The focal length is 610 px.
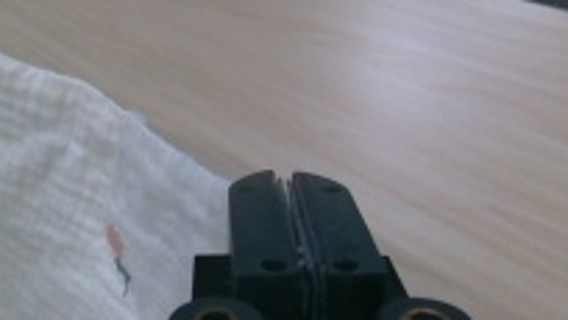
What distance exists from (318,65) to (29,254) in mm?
222

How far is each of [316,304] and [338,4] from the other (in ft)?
1.299

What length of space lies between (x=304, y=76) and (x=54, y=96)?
19.8cm

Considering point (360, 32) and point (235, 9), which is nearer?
point (360, 32)

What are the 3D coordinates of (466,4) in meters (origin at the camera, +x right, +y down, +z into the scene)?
(0.122, -0.105, 0.427)

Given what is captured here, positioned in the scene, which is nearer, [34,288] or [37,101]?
[37,101]

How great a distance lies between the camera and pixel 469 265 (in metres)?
0.267

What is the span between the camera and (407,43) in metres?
0.401

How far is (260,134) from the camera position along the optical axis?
1.155ft

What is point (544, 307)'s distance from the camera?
9.76 inches

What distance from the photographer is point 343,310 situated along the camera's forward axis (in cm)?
7.7

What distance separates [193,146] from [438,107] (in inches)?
5.55

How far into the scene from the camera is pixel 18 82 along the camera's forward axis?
0.228m

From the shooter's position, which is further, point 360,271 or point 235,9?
point 235,9

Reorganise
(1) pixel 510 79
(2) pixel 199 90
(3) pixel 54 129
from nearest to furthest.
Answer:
1. (3) pixel 54 129
2. (1) pixel 510 79
3. (2) pixel 199 90

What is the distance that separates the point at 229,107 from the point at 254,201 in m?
0.286

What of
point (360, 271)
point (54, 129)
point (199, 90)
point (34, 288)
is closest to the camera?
point (360, 271)

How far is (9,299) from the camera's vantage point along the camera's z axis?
26.7cm

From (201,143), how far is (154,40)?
0.449 ft

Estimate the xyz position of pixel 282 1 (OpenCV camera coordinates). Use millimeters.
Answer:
(-2, -121, 469)

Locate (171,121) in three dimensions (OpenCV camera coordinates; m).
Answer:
(-0.071, -0.024, 0.375)

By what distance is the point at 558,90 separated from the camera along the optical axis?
346 mm

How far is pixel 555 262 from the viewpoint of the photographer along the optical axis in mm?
263
